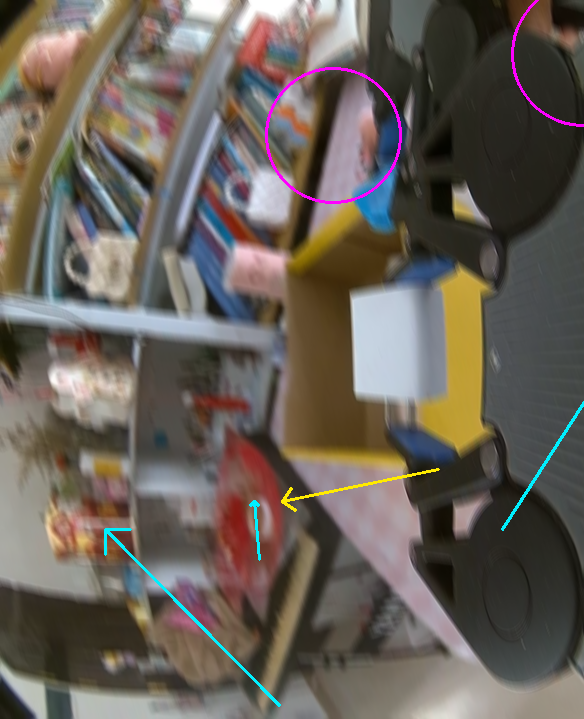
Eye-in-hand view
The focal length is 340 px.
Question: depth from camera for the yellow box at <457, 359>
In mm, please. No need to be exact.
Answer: Around 222mm.

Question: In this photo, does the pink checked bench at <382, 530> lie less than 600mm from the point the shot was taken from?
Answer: Yes.

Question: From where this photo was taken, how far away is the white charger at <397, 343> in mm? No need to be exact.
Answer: Around 126mm.

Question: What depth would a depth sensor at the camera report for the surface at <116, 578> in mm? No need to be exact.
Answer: Around 738mm.

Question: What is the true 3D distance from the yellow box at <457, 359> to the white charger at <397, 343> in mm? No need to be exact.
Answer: Around 120mm.

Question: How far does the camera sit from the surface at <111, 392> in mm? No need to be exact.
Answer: Around 531mm.

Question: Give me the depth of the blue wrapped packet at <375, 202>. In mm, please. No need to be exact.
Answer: Around 192mm.

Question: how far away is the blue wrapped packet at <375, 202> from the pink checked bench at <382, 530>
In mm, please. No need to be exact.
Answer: Around 358mm.

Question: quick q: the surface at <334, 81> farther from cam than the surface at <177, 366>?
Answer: No.

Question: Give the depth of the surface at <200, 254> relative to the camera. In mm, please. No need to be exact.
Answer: Around 669mm.

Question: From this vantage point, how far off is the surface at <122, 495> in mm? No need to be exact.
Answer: Around 697mm.

